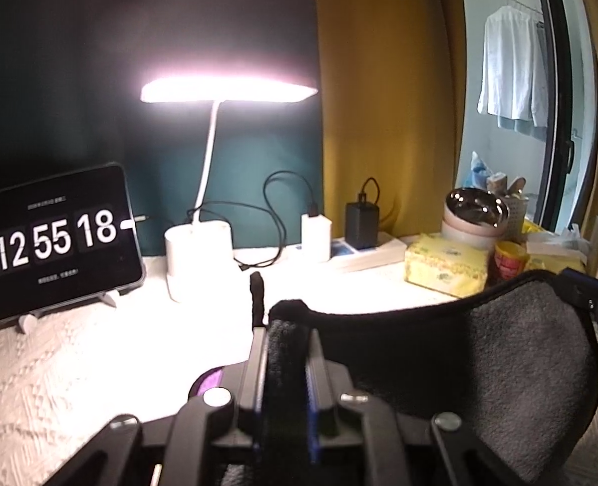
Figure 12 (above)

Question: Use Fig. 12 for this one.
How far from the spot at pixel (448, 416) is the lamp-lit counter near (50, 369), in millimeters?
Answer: Around 352 mm

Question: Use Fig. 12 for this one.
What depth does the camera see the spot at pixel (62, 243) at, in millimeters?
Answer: Around 321 mm

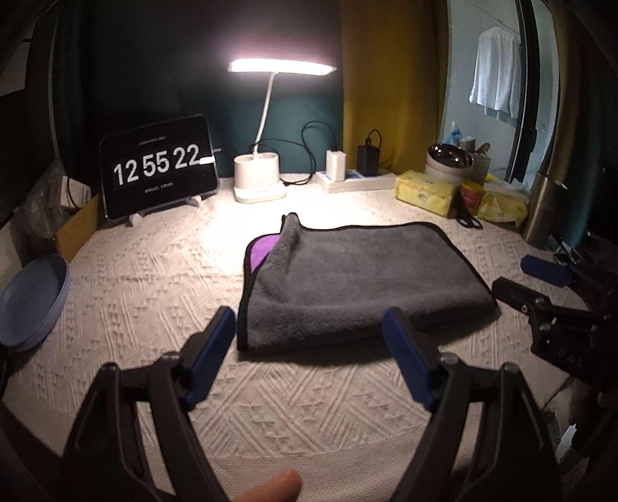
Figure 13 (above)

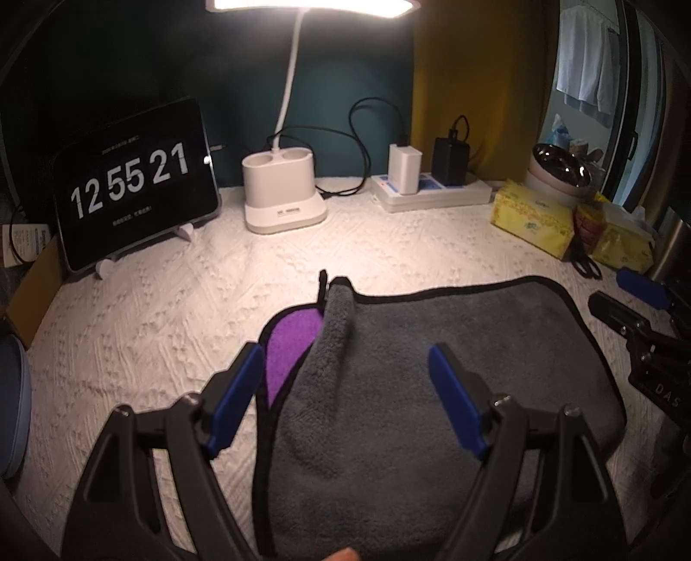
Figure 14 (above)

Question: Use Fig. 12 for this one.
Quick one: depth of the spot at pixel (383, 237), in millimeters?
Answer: Around 524 mm

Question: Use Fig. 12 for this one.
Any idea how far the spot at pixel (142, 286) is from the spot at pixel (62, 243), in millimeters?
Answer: Around 135 mm

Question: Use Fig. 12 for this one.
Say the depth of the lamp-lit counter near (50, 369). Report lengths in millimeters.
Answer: Around 222 mm

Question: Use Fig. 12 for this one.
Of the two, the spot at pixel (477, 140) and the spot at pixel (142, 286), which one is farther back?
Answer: The spot at pixel (477, 140)

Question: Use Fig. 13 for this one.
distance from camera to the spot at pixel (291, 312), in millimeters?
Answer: Around 210 mm

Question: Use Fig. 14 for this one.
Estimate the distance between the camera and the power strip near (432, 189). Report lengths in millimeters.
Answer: Around 344 mm

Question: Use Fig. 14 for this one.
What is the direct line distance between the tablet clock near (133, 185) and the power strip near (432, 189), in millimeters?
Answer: Around 411 mm

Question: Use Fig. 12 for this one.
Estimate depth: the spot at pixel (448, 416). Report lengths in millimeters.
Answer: Around 65 mm

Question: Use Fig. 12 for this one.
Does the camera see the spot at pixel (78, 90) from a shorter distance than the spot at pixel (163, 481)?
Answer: No

